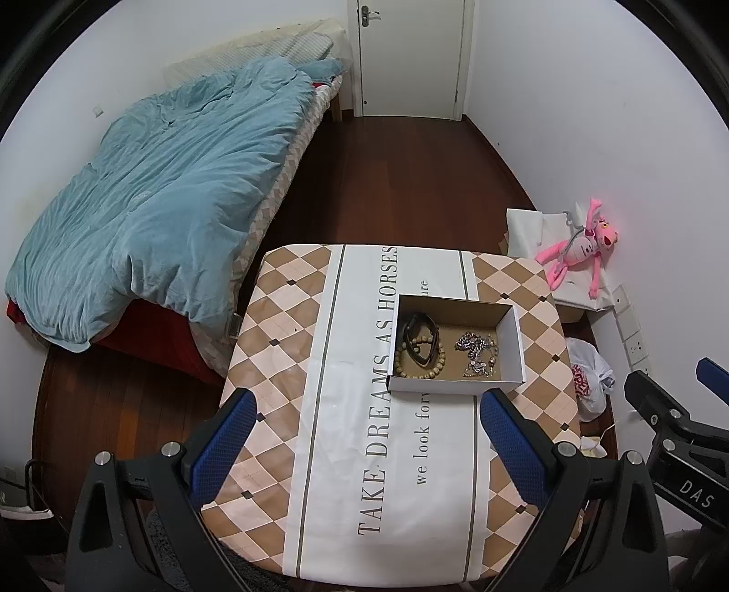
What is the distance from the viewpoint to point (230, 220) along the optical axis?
47.1cm

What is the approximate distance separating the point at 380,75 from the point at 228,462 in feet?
7.989

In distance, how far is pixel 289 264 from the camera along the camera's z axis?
0.508 metres

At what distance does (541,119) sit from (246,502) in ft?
5.438

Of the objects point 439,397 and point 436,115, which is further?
point 436,115

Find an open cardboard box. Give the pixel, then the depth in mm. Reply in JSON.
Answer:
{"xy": [456, 387], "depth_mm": 340}

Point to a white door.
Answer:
(410, 55)

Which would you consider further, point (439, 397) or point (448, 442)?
point (439, 397)

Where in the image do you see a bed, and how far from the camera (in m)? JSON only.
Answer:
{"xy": [151, 205], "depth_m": 0.382}

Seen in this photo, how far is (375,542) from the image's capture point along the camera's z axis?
26.9 centimetres

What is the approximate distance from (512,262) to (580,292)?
50.8 centimetres

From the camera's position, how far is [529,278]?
0.479m

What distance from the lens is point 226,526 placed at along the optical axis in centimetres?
26.7

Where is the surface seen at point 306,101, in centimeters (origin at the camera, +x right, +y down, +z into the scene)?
(-24.0, -84.7, 89.0)

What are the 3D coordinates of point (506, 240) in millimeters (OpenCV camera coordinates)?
(540, -263, 953)

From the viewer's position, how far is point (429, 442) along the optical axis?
1.118 ft

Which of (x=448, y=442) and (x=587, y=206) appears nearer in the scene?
(x=448, y=442)

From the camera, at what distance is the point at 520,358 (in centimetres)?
32.8

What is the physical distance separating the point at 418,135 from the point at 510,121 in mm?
727

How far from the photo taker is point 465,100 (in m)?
1.743
